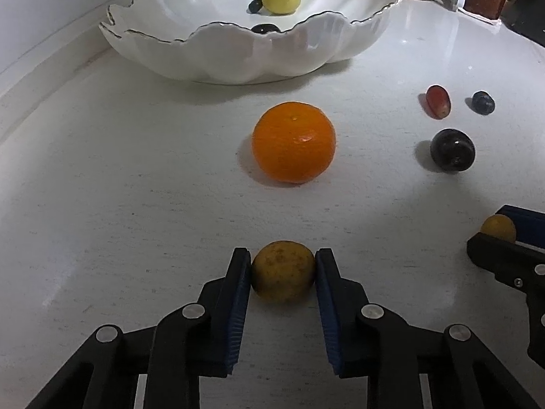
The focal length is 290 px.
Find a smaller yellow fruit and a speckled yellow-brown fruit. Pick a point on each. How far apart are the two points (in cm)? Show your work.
Smaller yellow fruit: pixel (499, 228), depth ≈ 11.6 cm
Speckled yellow-brown fruit: pixel (283, 278), depth ≈ 10.4 cm
Offset in the image plane ≈ 10.9 cm
Depth offset = 11.6 - 10.4 = 1.2 cm
Distance = √(offset in the image plane² + depth offset²) = √(10.9² + 1.2²) = 11.0 cm
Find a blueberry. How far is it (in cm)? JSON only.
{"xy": [482, 102], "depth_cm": 19.7}
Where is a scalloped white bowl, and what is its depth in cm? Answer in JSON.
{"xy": [238, 59], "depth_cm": 16.7}
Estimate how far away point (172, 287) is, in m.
0.124
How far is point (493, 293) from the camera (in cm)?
11.3
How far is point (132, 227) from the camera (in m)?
0.145
